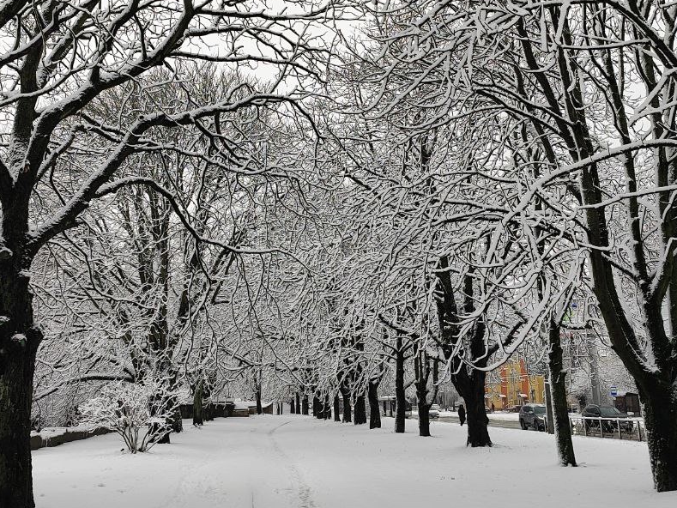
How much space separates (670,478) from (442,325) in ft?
30.5

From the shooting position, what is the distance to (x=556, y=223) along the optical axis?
26.7 feet

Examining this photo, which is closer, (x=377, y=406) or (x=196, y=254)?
(x=196, y=254)

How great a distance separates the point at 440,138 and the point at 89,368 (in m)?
16.8

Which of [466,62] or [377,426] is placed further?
[377,426]

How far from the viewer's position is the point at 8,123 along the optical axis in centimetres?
1662

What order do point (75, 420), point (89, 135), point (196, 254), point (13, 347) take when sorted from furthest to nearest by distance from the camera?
point (75, 420)
point (89, 135)
point (196, 254)
point (13, 347)

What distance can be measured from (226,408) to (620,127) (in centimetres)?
5606

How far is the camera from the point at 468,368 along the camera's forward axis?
60.6 feet

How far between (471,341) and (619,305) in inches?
333

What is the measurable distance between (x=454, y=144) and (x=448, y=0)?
5.15m

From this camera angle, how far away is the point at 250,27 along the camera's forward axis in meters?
9.95

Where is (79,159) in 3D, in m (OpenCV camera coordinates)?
(-5.48, -2.02, 14.20)

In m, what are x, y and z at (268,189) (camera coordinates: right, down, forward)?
(-1.14, -1.06, 10.84)

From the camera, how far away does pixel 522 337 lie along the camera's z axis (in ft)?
14.1

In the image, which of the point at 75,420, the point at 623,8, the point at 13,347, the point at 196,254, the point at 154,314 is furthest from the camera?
the point at 75,420

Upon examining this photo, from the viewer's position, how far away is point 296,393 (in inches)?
2113

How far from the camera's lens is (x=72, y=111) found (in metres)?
9.61

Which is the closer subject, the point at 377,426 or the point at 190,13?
the point at 190,13

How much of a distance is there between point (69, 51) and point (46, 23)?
60 centimetres

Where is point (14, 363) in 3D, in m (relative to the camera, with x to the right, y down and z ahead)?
(-4.28, 1.42, 9.12)

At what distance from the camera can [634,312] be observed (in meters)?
14.6

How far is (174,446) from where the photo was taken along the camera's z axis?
22.3 m
